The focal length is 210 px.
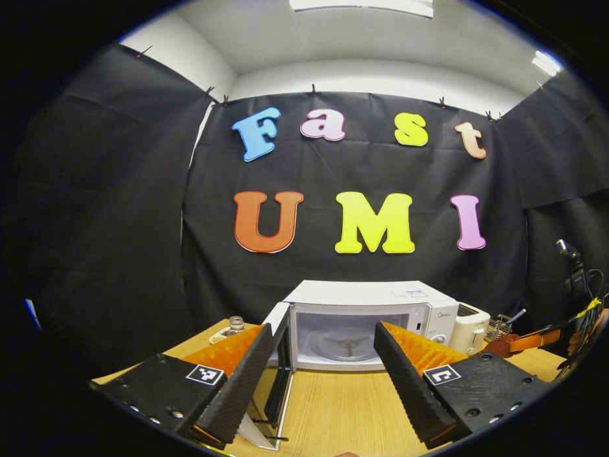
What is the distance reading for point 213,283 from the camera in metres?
0.896

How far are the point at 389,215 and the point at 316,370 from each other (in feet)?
2.421

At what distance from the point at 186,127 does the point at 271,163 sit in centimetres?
55.2

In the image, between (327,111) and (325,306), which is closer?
(325,306)

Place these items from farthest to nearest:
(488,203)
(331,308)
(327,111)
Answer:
1. (327,111)
2. (488,203)
3. (331,308)

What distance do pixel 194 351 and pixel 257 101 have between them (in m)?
1.393

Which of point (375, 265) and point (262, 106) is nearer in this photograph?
point (375, 265)

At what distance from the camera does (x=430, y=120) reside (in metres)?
0.876

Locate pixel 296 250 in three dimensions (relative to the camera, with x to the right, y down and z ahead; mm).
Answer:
(-34, 105, 876)

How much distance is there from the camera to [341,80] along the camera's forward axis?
103.5 cm

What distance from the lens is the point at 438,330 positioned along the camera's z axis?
0.339 meters

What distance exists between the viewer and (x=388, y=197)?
34.13 inches

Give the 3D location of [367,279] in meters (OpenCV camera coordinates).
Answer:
(0.262, 0.241, 0.820)

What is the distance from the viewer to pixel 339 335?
0.573 m

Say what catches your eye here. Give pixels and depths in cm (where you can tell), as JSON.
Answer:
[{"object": "glass jar", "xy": [235, 324]}, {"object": "white toaster", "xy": [469, 327], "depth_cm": 35.8}, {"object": "white microwave oven", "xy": [371, 302], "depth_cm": 41.5}]

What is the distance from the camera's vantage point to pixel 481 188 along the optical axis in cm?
76.4

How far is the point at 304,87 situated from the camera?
107.0 centimetres

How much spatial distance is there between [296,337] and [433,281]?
66.9 centimetres
